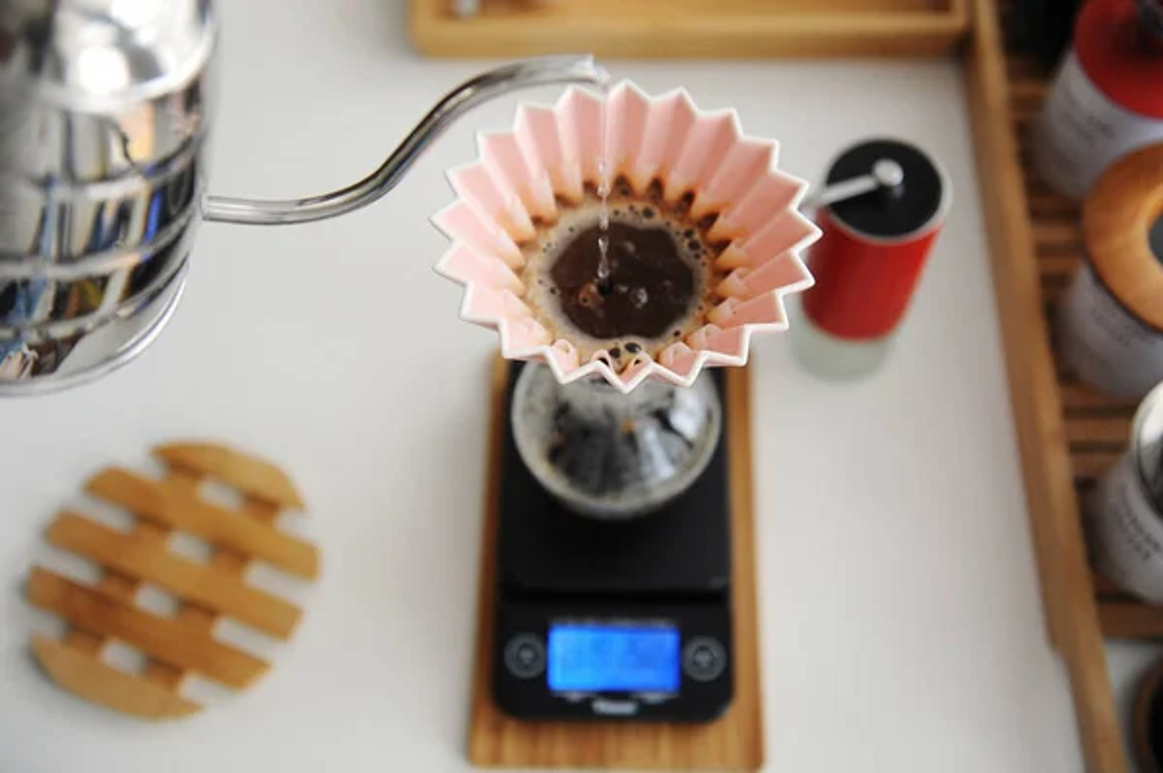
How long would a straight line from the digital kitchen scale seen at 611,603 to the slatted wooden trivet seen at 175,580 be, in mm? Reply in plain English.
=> I'd say 204 millimeters.
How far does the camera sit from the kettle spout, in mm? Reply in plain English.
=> Estimated at 693 millimeters.
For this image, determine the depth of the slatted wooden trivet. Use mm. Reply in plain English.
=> 872 millimeters, roughly.
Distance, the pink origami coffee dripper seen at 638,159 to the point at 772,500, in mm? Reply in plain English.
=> That's roughly 203 millimeters.
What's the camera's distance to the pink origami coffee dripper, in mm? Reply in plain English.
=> Approximately 776 millimeters.
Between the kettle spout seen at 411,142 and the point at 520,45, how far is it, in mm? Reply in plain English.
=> About 290 millimeters apart.
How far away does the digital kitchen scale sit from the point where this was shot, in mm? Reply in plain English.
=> Roughly 853 millimeters from the viewpoint.
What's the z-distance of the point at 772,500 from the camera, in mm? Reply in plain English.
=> Roughly 896 millimeters.
